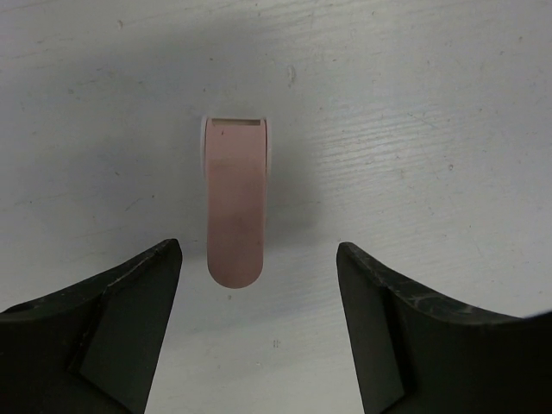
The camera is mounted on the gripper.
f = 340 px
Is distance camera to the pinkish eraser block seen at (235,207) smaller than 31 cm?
yep
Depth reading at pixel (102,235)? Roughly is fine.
17 cm
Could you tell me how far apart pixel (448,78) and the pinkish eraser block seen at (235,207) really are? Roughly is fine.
11 cm
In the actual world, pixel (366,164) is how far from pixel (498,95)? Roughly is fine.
7 cm
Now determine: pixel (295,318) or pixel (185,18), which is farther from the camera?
pixel (295,318)
